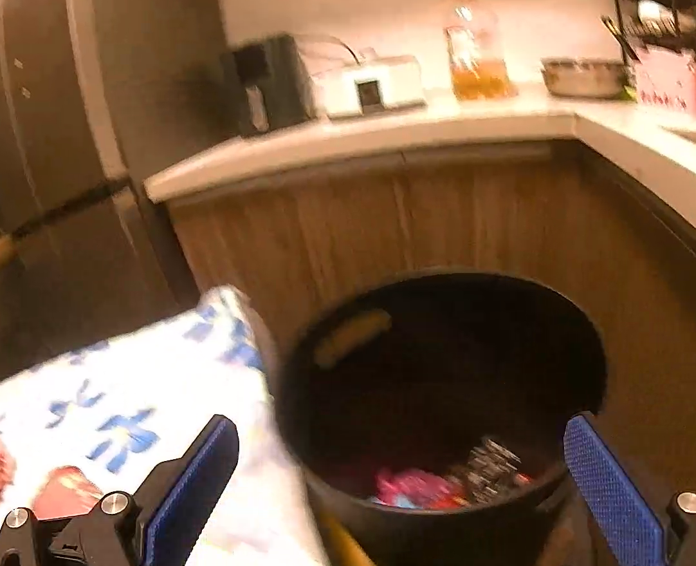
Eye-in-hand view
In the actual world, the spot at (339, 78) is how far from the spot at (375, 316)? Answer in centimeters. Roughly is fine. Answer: around 79cm
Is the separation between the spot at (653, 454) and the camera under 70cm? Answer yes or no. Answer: yes
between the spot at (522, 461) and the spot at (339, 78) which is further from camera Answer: the spot at (339, 78)
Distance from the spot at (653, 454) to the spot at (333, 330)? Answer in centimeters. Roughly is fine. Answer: around 42cm
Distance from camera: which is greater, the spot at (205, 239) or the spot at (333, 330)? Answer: the spot at (205, 239)
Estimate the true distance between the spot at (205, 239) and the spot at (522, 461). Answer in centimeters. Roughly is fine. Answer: around 88cm
